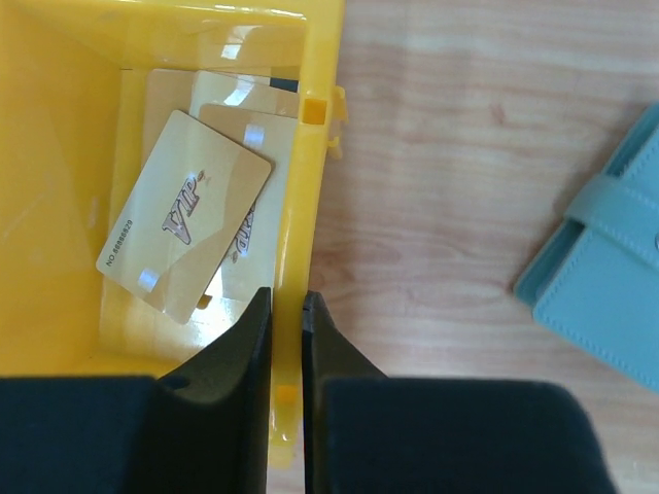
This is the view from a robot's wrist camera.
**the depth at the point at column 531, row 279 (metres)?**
I'd say 0.201 metres.

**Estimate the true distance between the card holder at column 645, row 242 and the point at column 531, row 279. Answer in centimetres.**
Close to 4.4 centimetres.

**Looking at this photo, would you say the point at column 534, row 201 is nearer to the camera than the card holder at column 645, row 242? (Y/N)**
N

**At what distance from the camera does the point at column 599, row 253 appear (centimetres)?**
Estimated at 18.0 centimetres.

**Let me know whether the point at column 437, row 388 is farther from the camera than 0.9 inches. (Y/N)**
Y

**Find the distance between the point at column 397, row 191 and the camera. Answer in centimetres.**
It's roughly 20.6 centimetres from the lens.

